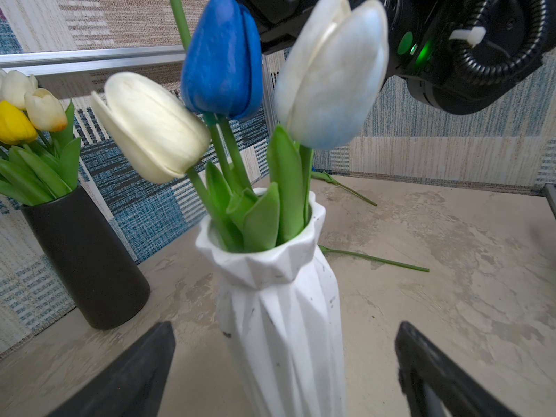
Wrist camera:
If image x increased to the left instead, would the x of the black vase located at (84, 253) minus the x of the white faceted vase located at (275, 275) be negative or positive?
Positive
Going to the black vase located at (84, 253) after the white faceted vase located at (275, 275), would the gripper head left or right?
Left
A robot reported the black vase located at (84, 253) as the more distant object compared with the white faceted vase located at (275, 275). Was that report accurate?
Yes
